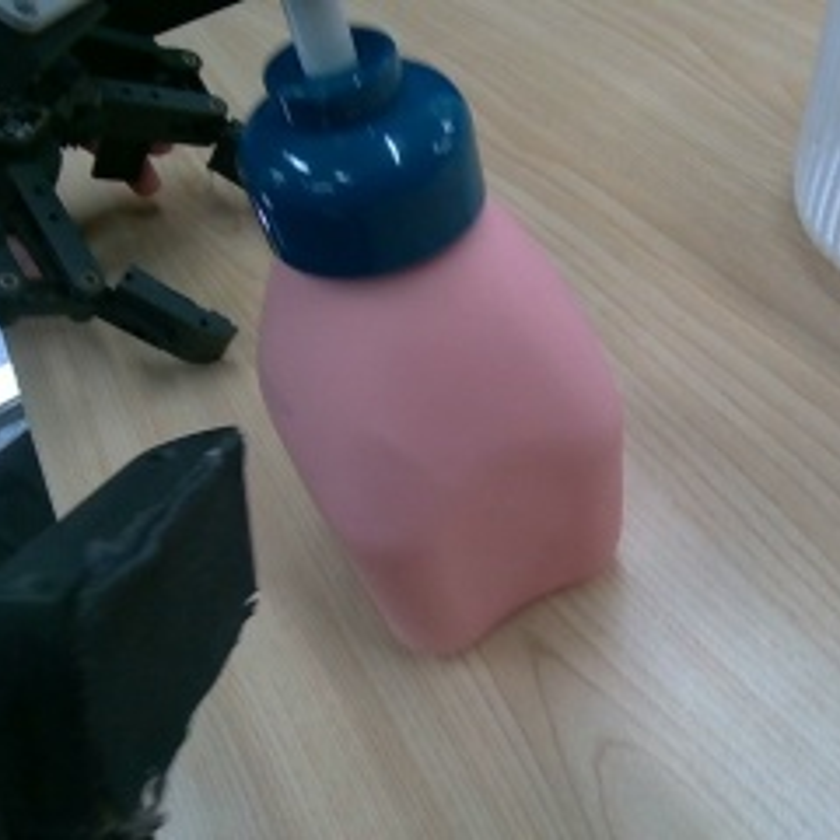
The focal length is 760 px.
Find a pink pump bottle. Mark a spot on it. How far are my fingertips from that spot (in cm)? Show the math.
Where the fingertips would meet: at (562, 463), depth ≈ 11.2 cm
Pink pump bottle: at (439, 393), depth ≈ 12.9 cm
Forward = object depth - fingertip depth = 12.9 - 11.2 = 1.7 cm
Right of the fingertips ≈ -1.9 cm
Down from the fingertips ≈ -1.1 cm
Total distance = √(forward² + right² + down²) = √(1.7² + (-1.9)² + (-1.1)²) = 2.8 cm
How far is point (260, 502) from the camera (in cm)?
23.5
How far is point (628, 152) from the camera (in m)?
0.318
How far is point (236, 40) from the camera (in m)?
0.438
